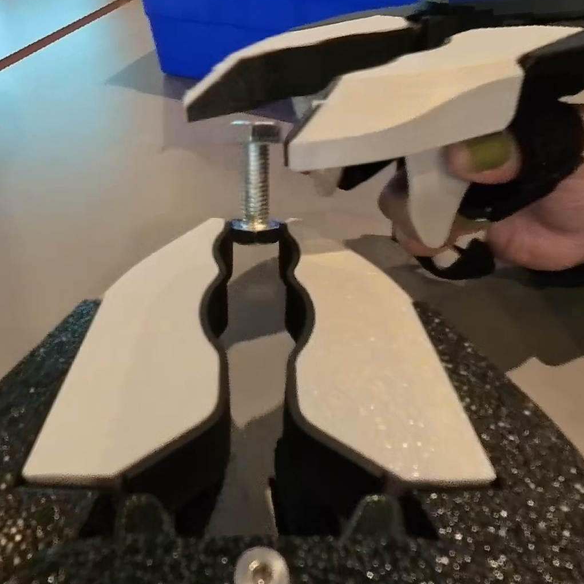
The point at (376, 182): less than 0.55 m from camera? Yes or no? Yes.
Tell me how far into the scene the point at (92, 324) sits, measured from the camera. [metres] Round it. 0.09 m.
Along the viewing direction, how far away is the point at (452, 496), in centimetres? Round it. 7 cm.
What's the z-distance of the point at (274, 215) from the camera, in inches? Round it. 11 in.
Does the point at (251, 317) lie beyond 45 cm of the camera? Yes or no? No.
